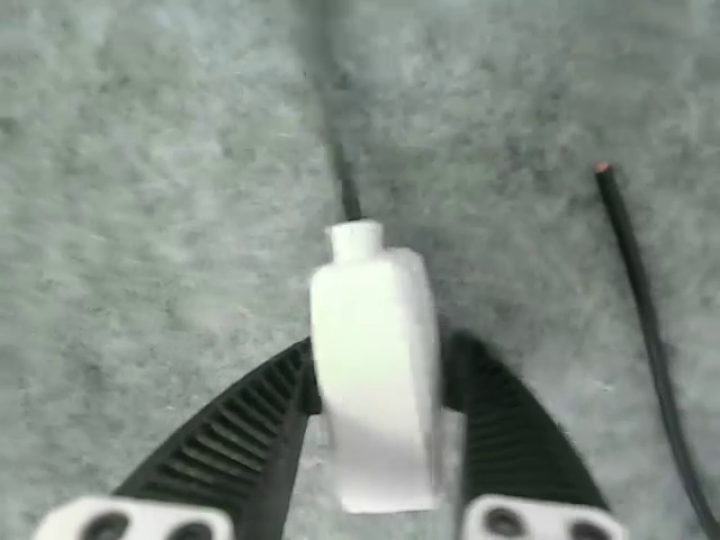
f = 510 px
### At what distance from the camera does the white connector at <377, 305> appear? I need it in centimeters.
11.1 cm

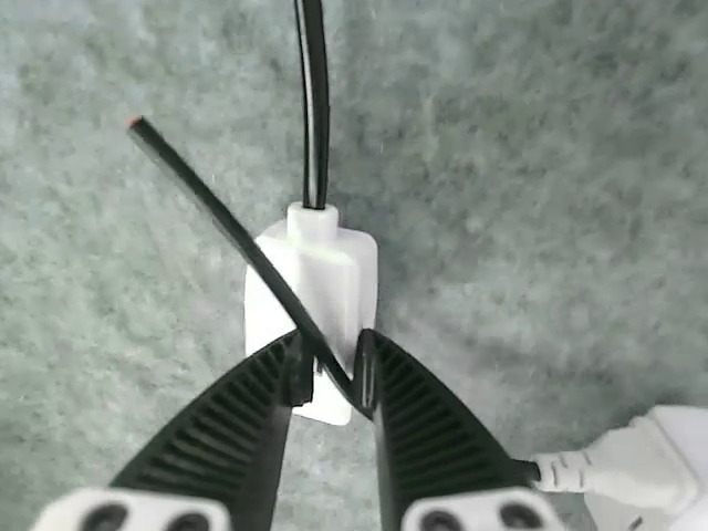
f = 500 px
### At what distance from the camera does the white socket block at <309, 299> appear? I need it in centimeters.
12.1 cm

